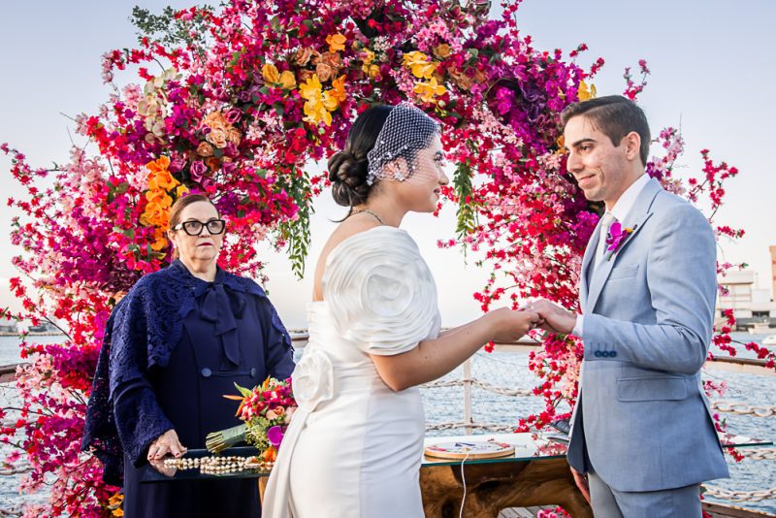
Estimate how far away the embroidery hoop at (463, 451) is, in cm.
285.0
